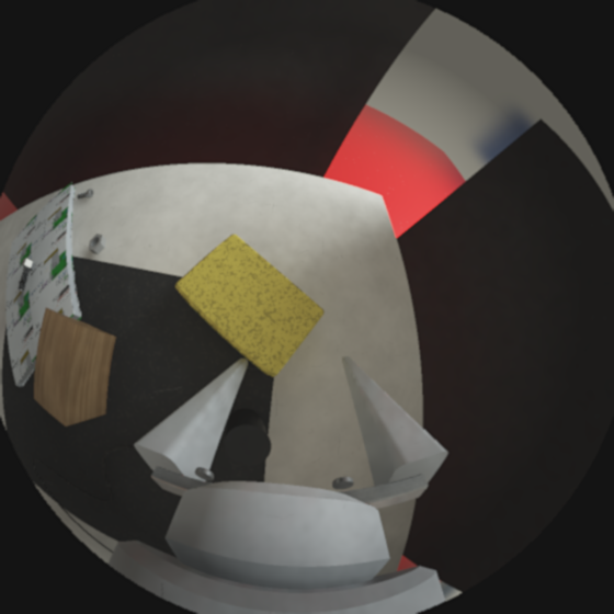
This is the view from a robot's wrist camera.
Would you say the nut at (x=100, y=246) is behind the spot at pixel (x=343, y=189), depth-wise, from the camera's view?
No.

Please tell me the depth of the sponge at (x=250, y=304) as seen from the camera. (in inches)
5.1

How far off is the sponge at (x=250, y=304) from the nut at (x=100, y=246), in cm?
18.6

